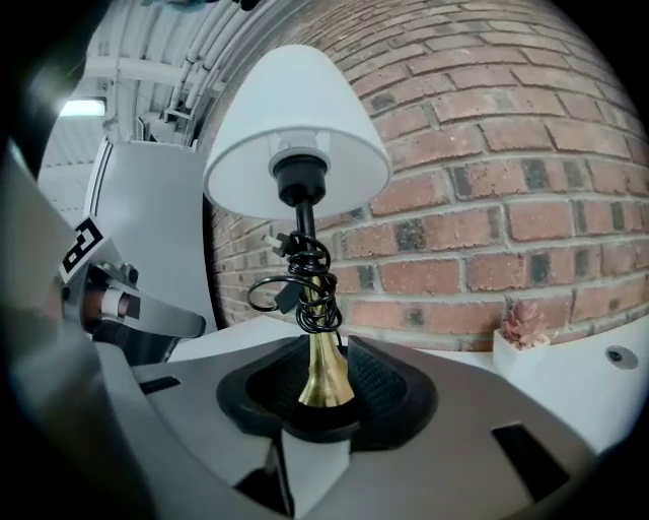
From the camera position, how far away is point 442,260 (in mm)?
172

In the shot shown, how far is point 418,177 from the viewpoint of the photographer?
176 mm

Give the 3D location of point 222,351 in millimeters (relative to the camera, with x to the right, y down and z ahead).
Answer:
(-204, 179, 239)

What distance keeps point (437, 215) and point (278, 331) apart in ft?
1.214

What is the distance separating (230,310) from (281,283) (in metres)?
0.461

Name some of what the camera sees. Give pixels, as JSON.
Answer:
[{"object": "brass stem", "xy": [325, 371]}]

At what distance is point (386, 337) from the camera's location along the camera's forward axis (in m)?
0.224

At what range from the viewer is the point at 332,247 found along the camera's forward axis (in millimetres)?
270

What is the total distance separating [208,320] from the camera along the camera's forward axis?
0.589 m

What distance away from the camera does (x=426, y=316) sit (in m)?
0.188

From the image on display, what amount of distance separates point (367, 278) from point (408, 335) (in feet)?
0.359

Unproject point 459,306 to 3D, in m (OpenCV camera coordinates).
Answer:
(0.177, 0.061, 0.161)

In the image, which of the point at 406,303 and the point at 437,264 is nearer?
the point at 437,264

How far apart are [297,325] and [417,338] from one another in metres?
0.257

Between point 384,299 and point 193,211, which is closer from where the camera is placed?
point 384,299

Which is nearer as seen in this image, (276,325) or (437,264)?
(437,264)

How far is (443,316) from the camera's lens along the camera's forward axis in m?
0.174

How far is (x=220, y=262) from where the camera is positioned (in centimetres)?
64.7
